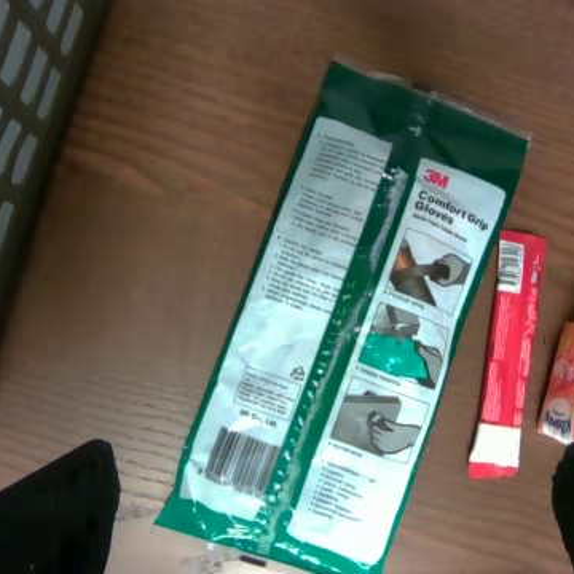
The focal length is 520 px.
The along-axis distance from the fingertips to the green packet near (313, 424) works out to 16.8 cm.
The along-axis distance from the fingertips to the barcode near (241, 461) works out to 15.3 cm.
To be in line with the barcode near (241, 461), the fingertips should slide 5.2 cm left.
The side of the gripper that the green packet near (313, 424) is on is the left.
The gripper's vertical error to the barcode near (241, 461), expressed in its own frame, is 14.9 cm down.
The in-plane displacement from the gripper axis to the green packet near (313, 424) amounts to 1.1 cm left and 13.5 cm down.
